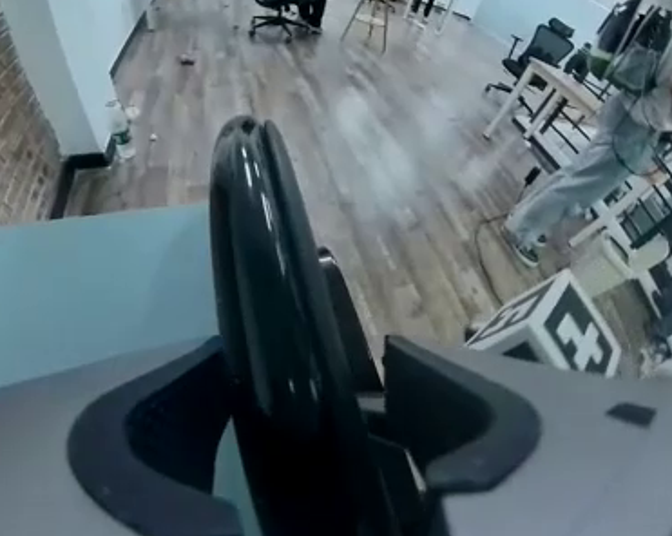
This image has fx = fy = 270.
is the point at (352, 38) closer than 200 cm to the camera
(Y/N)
N
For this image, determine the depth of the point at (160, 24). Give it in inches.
around 71.8 in
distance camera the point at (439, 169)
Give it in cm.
around 170.3 cm
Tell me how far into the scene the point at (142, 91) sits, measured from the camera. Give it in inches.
around 52.6 in
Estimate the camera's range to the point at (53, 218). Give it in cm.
around 81.8 cm
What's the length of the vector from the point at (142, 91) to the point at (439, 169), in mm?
around 2126 mm
